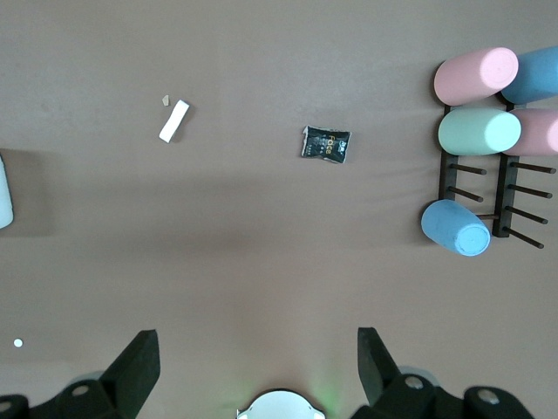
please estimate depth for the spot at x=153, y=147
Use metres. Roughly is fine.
The spot at x=153, y=147 sits 0.59 metres from the camera.
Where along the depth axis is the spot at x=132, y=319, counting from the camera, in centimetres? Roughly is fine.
From the viewpoint of this photo, the spot at x=132, y=319 is 67 centimetres away.
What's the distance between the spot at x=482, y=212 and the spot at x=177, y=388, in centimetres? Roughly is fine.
The estimated distance from the spot at x=177, y=388 to the spot at x=482, y=212 is 71 centimetres.
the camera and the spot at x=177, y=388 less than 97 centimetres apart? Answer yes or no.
yes
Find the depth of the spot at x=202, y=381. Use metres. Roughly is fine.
The camera is separated from the spot at x=202, y=381 by 0.71 metres.
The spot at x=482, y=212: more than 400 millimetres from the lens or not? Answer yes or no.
yes
